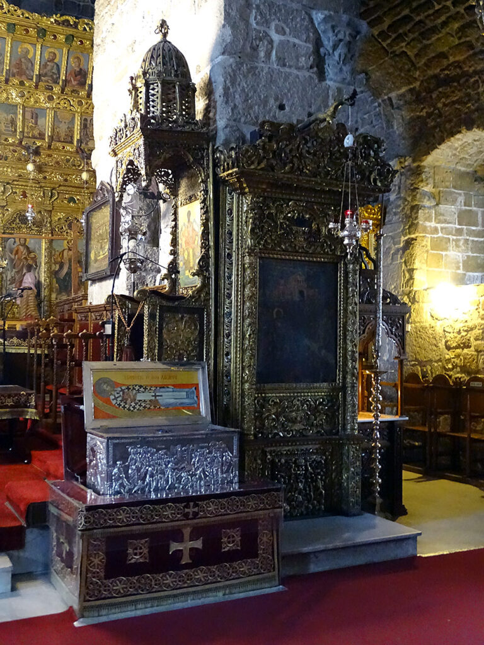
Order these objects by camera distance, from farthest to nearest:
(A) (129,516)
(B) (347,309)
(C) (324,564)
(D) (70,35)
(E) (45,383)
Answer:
1. (D) (70,35)
2. (E) (45,383)
3. (B) (347,309)
4. (C) (324,564)
5. (A) (129,516)

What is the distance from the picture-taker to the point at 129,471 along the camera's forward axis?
11.2 ft

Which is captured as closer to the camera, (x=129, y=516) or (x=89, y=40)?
(x=129, y=516)

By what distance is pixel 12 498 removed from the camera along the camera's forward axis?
4.07 m

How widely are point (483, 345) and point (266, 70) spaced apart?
3597 millimetres

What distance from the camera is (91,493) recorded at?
3367 mm

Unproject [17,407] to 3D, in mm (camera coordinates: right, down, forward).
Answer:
(-1625, 617, 5012)

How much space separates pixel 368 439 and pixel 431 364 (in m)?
2.56

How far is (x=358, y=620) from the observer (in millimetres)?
3143

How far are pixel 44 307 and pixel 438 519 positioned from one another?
7.85 m

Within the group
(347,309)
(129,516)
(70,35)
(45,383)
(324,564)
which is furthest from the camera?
(70,35)

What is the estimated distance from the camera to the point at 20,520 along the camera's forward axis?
3.82 metres

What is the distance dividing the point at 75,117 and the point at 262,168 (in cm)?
786

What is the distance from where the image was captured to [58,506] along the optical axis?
354 centimetres

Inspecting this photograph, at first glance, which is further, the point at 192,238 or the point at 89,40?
the point at 89,40

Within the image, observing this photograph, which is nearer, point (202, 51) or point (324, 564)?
point (324, 564)

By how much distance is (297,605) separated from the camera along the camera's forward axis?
10.8 feet

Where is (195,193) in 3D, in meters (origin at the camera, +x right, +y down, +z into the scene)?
(-0.30, -0.84, 4.50)

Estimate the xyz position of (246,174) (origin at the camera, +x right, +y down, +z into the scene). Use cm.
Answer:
(3, -87, 407)

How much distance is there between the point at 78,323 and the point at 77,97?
5116 mm

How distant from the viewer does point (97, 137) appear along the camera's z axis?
6.48 metres

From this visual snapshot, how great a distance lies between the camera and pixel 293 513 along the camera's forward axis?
4.30 metres

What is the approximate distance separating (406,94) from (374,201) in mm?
2713
